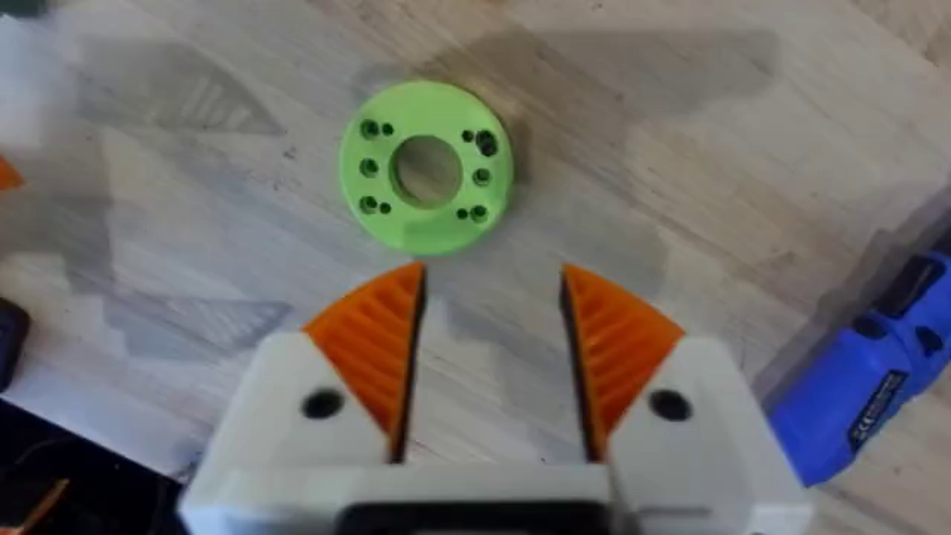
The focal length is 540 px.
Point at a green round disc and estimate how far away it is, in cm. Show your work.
Position in the image: (421, 109)
Edges: (426, 82), (426, 254)
Size in the image = 254 - 82 = 172 px
Actual size ~ 8.8 cm
Distance = focal length * actual size / size in the image = 540 * 8.8 / 172 = 27.6 cm
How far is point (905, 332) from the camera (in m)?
0.283
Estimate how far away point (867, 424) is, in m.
0.294
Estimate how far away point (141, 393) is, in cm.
35.7
